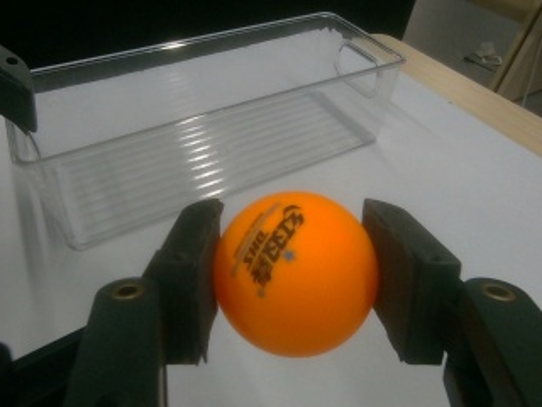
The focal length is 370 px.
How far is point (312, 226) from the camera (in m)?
0.078
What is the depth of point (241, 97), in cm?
33.3
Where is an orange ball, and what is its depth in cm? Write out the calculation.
Position in the image: (295, 256)
Endpoints: (296, 192), (296, 355)
Size in the image = 355 − 192 = 163 px
Real size ≈ 3.5 cm
Depth = focal length × real size ÷ size in the image = 370 × 3.5 ÷ 163 = 7.9 cm
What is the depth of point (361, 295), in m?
0.078
